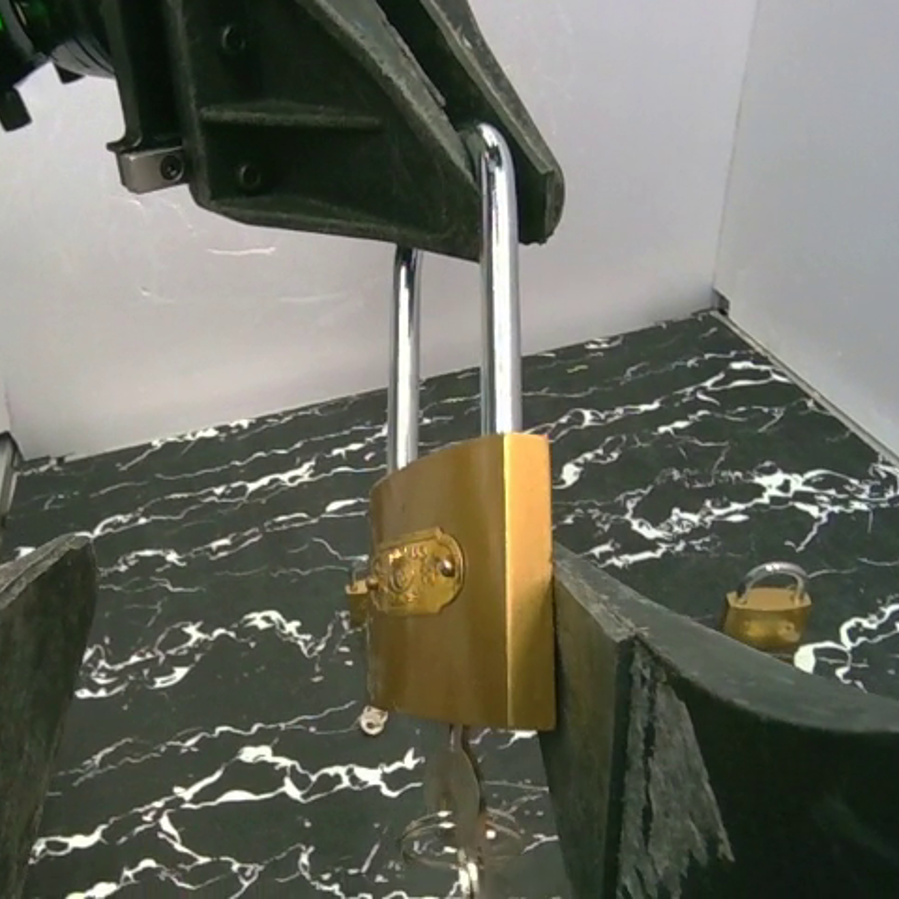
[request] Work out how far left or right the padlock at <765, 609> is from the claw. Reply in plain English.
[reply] I need to move sideways to line up with the padlock at <765, 609>, and the move is 0.265 metres right.
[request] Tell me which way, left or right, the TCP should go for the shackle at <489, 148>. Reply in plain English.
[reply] From the hand's current position, the shackle at <489, 148> is to the right.
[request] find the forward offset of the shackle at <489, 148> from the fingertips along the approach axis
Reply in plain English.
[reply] Along where the gripper points, the separation between its tips and the shackle at <489, 148> is 0.061 metres.
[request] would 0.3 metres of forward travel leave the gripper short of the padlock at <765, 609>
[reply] No.
